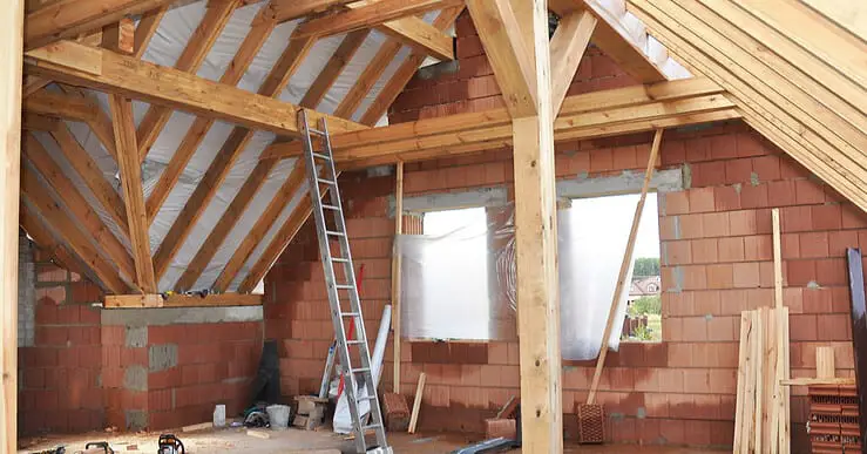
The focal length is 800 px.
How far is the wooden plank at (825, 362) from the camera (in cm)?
607.8
